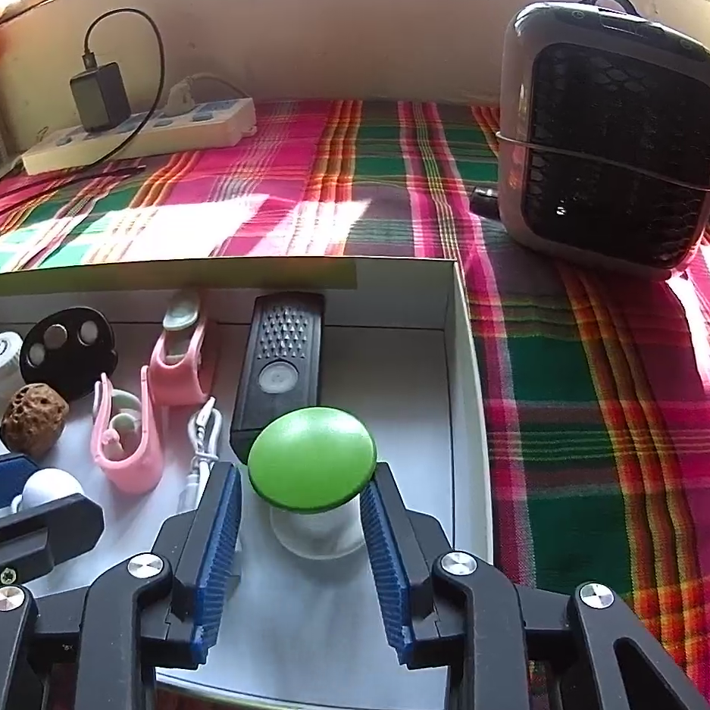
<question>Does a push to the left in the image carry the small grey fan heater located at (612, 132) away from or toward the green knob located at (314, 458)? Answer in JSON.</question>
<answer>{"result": "toward"}</answer>
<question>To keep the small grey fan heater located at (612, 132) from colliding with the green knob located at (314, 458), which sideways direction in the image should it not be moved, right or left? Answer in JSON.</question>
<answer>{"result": "left"}</answer>
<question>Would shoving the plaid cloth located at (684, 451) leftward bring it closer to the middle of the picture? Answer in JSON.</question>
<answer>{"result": "yes"}</answer>
